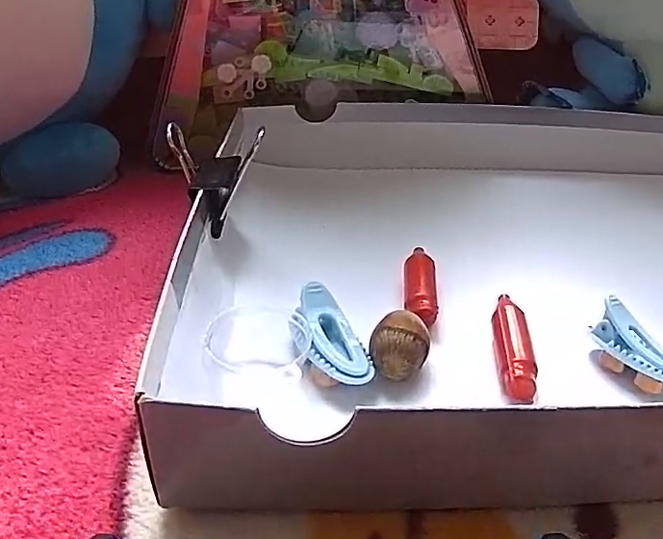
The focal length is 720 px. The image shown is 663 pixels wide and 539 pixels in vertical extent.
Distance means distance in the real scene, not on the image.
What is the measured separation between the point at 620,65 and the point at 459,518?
0.276 meters

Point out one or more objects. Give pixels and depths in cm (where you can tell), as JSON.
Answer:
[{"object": "clear ring", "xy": [247, 343]}, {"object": "acorn", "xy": [398, 346], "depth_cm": 19.9}, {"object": "blue clip", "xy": [334, 333], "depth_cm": 21.2}]

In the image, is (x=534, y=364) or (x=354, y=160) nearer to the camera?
(x=534, y=364)

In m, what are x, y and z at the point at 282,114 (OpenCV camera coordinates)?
(-0.024, -0.076, 0.343)

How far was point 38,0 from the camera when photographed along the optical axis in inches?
11.57

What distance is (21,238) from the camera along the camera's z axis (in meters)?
0.299

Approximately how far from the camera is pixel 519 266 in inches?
10.50

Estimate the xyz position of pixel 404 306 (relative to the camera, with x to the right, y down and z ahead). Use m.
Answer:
(0.023, 0.012, 0.231)

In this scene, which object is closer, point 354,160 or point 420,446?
point 420,446

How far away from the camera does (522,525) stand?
16.1cm

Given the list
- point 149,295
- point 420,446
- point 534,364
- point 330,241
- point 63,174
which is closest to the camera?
point 420,446

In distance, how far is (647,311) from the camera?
240 mm

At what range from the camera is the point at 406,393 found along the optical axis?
20.2 centimetres

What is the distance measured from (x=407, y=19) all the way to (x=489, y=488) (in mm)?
250

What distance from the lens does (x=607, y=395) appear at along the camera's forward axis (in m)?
0.200

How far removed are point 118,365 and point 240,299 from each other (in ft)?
0.156

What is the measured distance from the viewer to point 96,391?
0.206 metres

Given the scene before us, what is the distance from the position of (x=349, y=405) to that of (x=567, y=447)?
65mm
